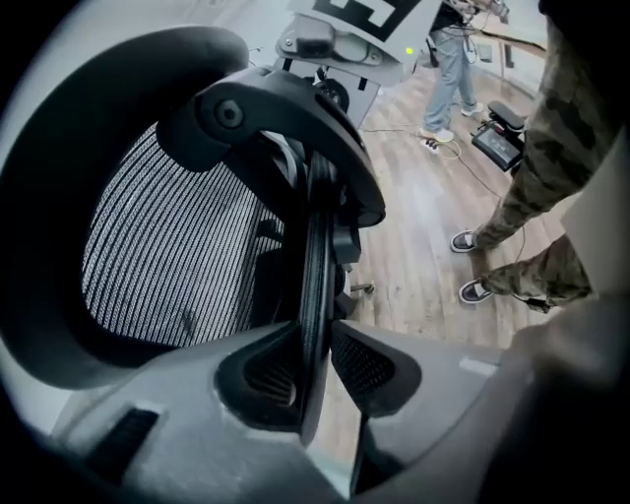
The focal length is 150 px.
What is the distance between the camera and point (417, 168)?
34.87 inches

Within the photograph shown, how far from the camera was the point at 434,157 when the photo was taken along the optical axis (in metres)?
0.814

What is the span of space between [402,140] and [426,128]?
10.14 inches

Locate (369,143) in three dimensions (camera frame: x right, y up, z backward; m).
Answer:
(0.538, 1.063, -1.243)

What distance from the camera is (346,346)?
7.8cm

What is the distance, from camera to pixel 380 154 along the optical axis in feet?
3.707

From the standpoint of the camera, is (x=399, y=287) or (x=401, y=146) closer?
(x=399, y=287)

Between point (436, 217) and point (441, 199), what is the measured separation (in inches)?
5.21

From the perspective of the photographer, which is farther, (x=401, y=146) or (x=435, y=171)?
(x=401, y=146)

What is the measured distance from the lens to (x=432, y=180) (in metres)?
0.803

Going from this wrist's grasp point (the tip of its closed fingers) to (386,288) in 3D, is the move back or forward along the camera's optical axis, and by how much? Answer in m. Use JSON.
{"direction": "forward", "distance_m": 0.726}

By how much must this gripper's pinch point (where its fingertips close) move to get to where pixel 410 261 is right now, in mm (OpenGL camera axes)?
(556, -13, -680)

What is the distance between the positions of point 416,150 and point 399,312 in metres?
1.211

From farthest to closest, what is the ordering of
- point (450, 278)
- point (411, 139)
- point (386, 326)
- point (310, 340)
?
point (411, 139)
point (386, 326)
point (450, 278)
point (310, 340)

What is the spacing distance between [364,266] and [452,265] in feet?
1.727

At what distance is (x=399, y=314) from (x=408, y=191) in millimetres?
811

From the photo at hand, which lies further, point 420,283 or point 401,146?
point 401,146

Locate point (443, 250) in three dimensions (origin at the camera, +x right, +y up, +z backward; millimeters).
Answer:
(719, -2, -686)

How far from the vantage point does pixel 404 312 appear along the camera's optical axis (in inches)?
28.78

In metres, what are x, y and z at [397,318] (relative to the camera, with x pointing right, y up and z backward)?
(0.466, -0.391, -0.744)

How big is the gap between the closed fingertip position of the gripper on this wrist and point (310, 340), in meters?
0.027

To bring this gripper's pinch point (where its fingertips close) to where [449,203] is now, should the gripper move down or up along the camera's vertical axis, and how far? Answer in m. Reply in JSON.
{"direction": "up", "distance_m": 0.342}

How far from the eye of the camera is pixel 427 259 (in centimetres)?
73.1

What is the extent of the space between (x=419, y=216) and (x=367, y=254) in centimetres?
42.3

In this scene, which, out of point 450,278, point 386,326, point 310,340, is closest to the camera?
point 310,340

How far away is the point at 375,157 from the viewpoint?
3.781 ft

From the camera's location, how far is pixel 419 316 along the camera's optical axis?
26.41 inches
